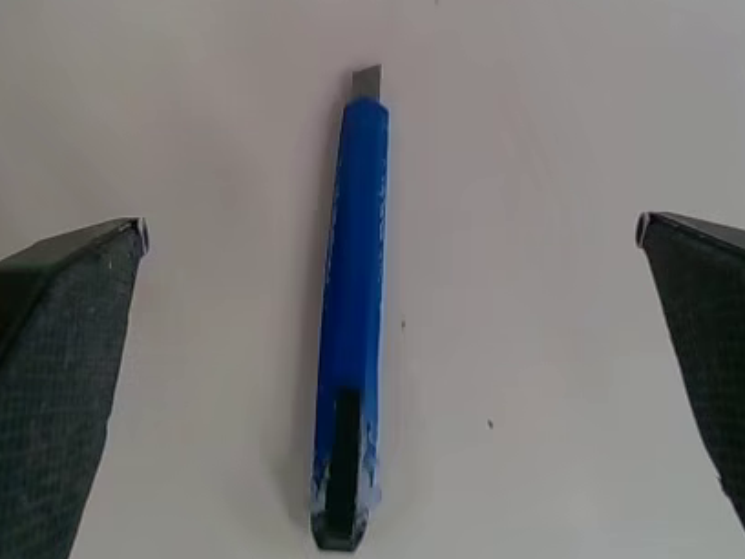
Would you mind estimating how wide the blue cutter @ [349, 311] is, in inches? Roughly 0.6 in.
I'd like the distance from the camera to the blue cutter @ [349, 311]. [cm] That's 18.1 cm.
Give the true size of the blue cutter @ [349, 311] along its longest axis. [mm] Looks like 129 mm.
